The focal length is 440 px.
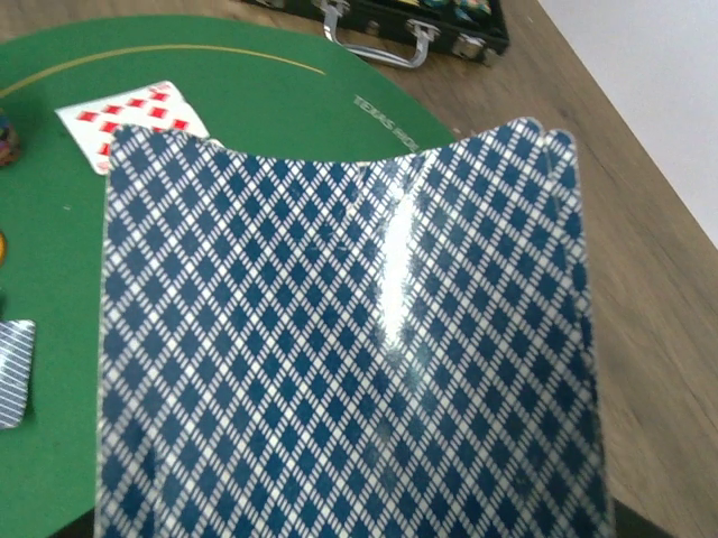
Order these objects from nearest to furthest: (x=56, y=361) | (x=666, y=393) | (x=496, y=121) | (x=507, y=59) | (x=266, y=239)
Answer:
1. (x=266, y=239)
2. (x=56, y=361)
3. (x=666, y=393)
4. (x=496, y=121)
5. (x=507, y=59)

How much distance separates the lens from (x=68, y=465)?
23.2 cm

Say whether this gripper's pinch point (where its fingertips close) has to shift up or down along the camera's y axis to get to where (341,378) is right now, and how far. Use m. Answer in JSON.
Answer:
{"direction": "up", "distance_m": 0.020}

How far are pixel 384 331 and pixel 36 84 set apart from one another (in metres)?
0.373

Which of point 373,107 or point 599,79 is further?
point 599,79

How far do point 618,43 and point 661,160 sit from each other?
14.9 cm

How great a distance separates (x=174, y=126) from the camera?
12.99 inches

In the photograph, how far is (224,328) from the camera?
0.053 meters

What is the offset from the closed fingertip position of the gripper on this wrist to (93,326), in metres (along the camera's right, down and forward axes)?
(-0.161, 0.001, 0.167)

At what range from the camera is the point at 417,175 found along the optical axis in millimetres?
63

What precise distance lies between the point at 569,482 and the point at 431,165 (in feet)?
0.147

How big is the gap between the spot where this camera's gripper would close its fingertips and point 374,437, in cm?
4.3

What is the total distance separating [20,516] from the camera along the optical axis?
0.718 feet

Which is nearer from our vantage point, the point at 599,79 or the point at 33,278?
the point at 33,278

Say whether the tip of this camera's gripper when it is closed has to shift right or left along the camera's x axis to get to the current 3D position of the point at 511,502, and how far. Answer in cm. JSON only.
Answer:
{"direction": "right", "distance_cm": 1.7}

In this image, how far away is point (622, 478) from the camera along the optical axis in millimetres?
335

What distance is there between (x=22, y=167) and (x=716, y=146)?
2.084ft

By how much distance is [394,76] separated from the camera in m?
0.436

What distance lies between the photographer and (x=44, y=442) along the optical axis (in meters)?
0.233

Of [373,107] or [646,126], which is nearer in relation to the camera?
[373,107]

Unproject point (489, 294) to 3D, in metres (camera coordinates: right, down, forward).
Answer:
(0.017, 0.003, 0.057)

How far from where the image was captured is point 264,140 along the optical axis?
0.352 meters

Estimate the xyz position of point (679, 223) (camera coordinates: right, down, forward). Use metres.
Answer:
(0.362, -0.051, 0.486)

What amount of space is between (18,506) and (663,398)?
1.536ft

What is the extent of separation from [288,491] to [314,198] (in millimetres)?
38

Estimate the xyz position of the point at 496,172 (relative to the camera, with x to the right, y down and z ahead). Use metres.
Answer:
(0.019, -0.013, 0.060)

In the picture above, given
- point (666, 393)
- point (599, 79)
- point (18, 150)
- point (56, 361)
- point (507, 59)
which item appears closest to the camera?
point (56, 361)
